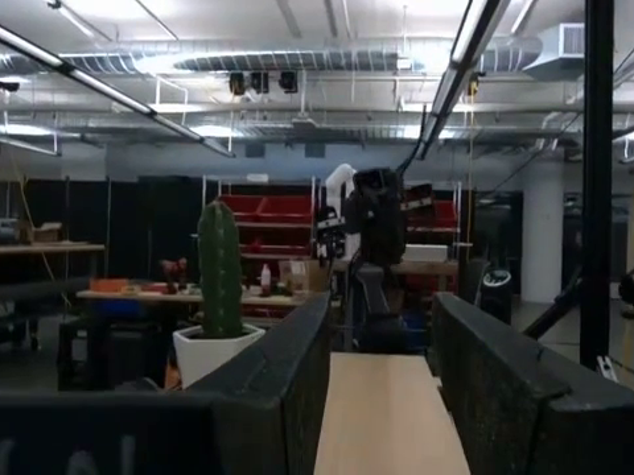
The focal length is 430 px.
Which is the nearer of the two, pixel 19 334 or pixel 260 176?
pixel 19 334

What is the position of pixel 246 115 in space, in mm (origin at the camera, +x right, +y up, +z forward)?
(-799, 1400, 4985)

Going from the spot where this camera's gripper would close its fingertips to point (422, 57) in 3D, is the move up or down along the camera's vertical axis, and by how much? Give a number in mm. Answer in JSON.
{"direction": "up", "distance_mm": 1574}

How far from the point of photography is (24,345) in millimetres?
4163

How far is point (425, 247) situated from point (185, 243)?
2171 mm

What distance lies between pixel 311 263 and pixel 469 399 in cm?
319.8

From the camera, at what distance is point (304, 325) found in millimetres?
85

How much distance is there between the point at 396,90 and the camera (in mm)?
4474

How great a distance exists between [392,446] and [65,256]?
4.194m

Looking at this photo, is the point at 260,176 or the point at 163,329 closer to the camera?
the point at 163,329

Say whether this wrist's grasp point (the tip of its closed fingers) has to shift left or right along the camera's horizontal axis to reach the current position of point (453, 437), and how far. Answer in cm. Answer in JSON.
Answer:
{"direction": "right", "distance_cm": 8.9}

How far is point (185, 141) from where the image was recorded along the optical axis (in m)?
5.301

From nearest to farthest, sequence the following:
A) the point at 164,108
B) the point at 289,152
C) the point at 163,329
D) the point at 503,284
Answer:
the point at 503,284, the point at 163,329, the point at 164,108, the point at 289,152

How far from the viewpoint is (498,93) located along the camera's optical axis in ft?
14.126

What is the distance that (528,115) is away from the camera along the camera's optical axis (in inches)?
184.34

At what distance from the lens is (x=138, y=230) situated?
398.0 cm

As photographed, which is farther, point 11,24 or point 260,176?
point 260,176

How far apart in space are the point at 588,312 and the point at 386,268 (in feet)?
1.183

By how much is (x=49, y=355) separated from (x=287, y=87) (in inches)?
133.14

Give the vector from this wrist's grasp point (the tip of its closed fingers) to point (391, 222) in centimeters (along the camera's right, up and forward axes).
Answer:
(8.7, 4.2, 49.0)

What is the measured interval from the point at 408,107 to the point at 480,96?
759mm

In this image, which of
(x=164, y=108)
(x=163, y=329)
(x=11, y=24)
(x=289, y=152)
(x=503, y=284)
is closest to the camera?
(x=503, y=284)

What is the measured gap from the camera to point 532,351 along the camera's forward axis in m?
0.069

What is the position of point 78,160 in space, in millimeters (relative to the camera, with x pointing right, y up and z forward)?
(-2777, 905, 5211)

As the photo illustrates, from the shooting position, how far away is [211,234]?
2.374ft

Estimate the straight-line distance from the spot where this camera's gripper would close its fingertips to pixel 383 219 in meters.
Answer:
0.490

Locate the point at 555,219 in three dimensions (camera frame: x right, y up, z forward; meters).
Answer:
(2.788, 0.211, 4.782)
